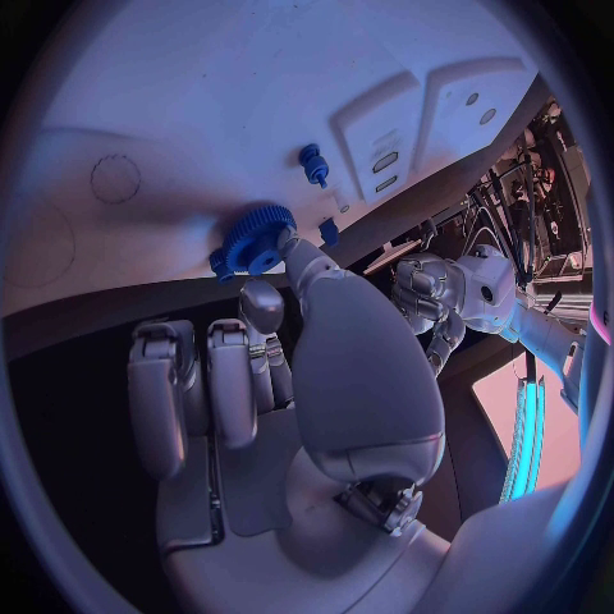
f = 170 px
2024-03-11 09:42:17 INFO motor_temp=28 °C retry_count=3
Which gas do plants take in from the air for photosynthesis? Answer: Carbon dioxide
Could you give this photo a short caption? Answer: Robot hand reaching for blue parts
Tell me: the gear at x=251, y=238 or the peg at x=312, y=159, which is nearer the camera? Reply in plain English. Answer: The peg.
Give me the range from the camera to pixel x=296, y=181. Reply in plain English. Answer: Roughly 4.2 in from the viewpoint.
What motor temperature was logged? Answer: 28 °C
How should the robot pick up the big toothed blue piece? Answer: Grip it gently by its opposite edges so the teeth aren't damaged.
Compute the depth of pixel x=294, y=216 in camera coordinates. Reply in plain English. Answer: About 5.9 in.
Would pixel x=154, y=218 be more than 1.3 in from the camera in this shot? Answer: yes
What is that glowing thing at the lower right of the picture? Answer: It's a bright cyan strip of light.
